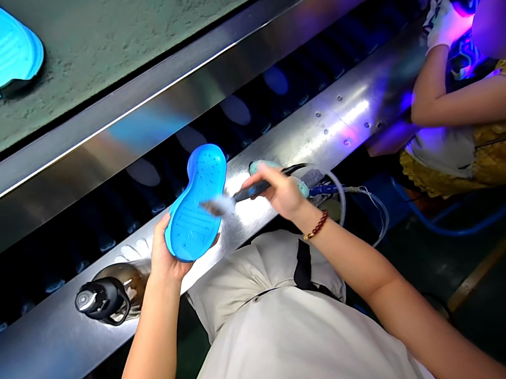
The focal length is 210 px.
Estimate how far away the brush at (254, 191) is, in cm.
33.6
